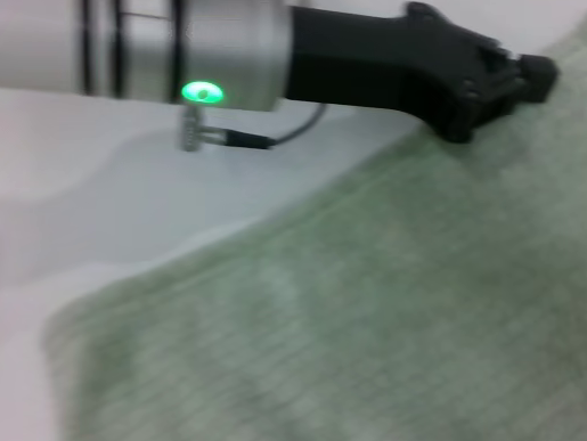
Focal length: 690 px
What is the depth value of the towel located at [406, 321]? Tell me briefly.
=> Approximately 31.5 cm.
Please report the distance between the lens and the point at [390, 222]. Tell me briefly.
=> It's about 34.8 cm away.
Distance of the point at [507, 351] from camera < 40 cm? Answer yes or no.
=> Yes.
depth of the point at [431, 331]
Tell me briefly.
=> Approximately 31.0 cm.
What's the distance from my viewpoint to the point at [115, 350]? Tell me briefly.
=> About 34.5 cm.
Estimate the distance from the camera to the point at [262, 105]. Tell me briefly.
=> I'd estimate 31.8 cm.
